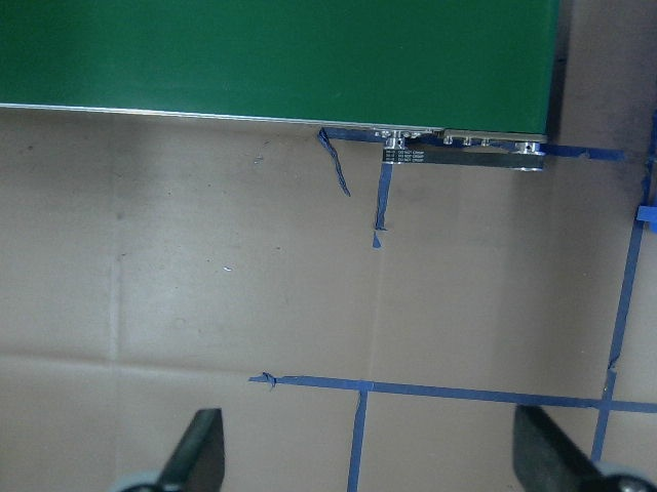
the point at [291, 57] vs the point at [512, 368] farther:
The point at [512, 368].
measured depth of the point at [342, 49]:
0.356 metres.
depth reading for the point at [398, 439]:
0.477 metres.
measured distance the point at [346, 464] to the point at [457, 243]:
0.249 metres.
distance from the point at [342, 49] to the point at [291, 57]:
0.039 metres.
